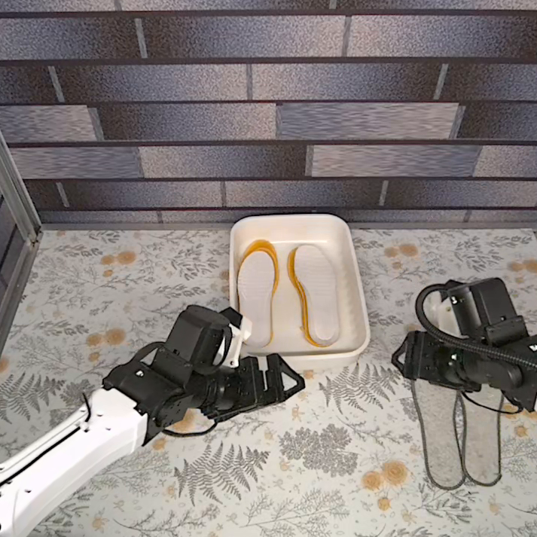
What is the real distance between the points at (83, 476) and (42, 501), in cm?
5.1
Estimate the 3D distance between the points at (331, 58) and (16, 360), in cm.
80.1
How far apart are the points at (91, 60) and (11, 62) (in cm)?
14.1
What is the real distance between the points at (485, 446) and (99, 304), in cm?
76.5
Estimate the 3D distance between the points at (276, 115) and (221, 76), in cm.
13.1
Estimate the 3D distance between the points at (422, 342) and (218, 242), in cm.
59.7
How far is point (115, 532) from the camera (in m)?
0.830
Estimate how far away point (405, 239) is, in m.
1.217
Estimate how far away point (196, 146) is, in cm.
111.7
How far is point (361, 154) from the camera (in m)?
1.134
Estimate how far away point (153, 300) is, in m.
1.112
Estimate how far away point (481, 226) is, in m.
1.246
